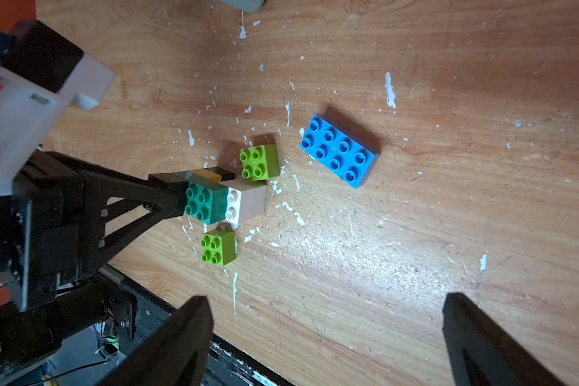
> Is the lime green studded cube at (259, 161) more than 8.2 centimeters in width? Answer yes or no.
No.
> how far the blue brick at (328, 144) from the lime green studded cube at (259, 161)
~7.8 centimeters.
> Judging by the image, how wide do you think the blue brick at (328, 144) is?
~3.1 centimeters.
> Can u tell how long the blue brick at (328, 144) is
~6.6 centimeters.
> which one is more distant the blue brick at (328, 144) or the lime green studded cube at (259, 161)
The lime green studded cube.
